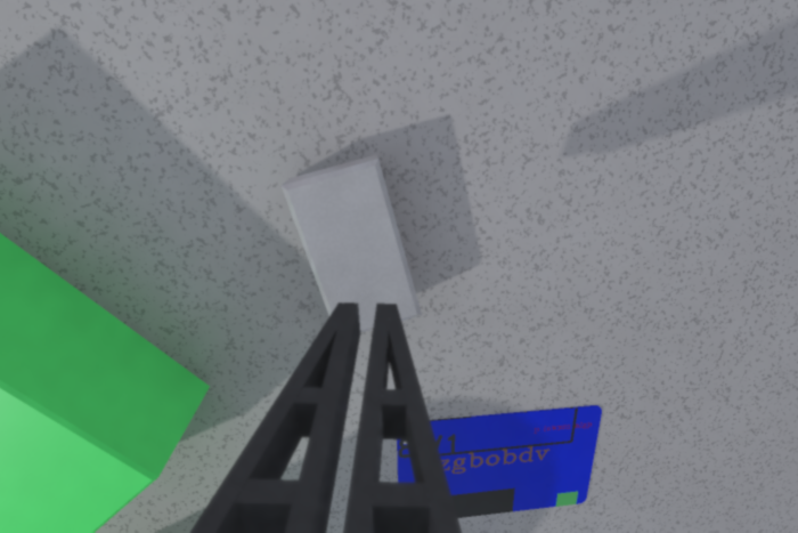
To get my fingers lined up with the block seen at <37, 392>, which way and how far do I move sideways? Left by 0.081 meters.
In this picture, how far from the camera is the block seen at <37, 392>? 0.098 meters.
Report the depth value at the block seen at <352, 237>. 0.116 meters.
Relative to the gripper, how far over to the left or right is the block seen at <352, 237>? Left by 0.008 meters.
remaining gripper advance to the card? 0.032 meters.
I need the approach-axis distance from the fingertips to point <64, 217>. 0.039 meters.
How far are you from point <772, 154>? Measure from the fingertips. 0.154 meters.
